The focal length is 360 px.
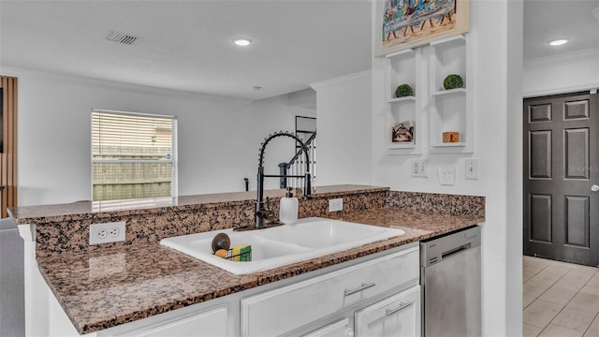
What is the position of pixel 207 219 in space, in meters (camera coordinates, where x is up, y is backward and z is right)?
(-0.22, -1.59, -0.40)

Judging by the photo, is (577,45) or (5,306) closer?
(5,306)

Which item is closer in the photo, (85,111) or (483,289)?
(483,289)

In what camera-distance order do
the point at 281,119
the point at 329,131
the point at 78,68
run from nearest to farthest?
the point at 78,68, the point at 329,131, the point at 281,119

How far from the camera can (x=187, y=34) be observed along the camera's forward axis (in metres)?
3.40

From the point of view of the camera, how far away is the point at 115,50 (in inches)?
152

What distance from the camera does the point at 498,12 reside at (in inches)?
77.9

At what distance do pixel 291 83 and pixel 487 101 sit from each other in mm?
3837

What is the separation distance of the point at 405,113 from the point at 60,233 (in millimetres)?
1988

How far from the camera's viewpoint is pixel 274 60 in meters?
4.30

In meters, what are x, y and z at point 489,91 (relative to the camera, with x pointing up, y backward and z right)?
(0.43, -2.01, 1.05)

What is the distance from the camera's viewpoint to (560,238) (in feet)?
13.8

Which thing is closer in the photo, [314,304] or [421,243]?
[314,304]

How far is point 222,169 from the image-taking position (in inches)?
268

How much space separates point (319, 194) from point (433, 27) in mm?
1202

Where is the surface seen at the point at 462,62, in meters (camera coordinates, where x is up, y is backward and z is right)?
(0.63, -2.15, 0.97)

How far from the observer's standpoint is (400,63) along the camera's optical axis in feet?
7.94

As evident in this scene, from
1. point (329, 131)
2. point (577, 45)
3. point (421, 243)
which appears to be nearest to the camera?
point (421, 243)

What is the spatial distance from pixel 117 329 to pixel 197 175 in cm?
589

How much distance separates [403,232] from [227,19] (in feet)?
7.81

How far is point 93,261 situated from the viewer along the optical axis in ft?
3.88

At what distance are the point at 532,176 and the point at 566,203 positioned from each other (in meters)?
0.46

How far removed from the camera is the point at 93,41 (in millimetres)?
3572
